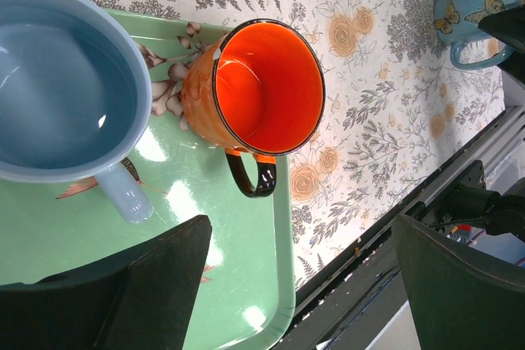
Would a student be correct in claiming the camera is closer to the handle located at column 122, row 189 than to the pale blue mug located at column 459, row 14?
Yes
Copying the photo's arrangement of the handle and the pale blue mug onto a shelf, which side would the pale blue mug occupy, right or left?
Right
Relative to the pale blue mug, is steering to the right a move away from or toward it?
Toward
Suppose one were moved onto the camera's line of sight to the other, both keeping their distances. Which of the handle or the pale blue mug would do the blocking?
The handle
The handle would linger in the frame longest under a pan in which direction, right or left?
Left
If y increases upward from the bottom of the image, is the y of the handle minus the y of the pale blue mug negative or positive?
Negative
